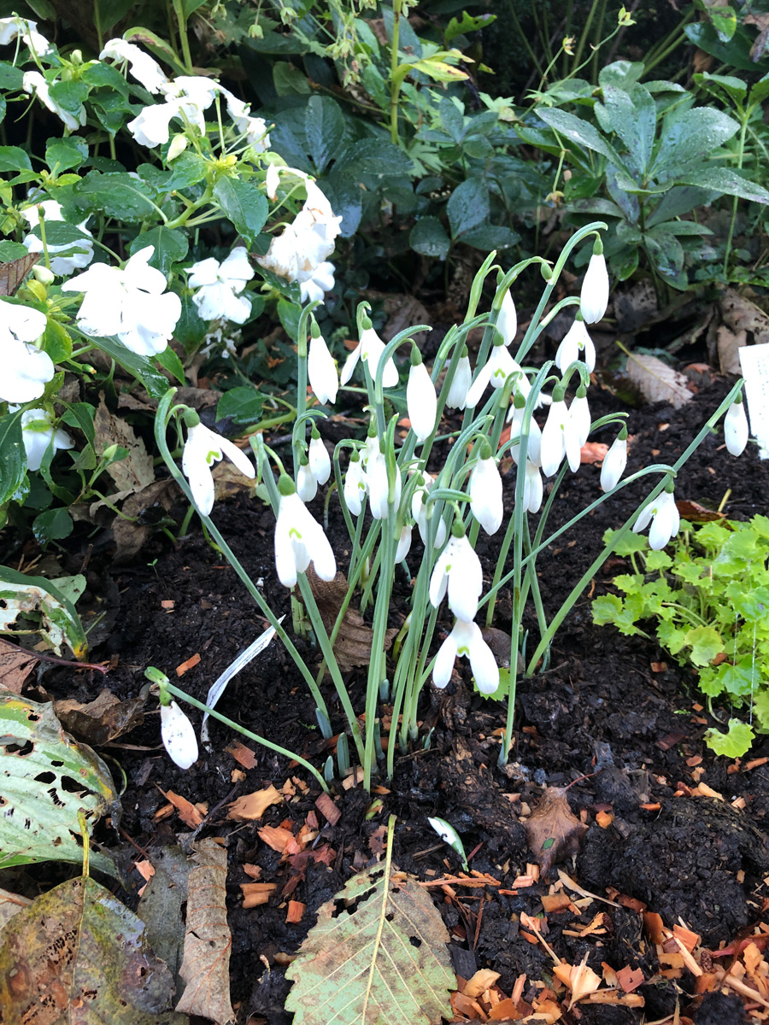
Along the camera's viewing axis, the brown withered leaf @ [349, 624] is 12.5in out.
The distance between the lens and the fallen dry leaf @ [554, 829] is 11.0in.
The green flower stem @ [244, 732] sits 10.1in from the camera.
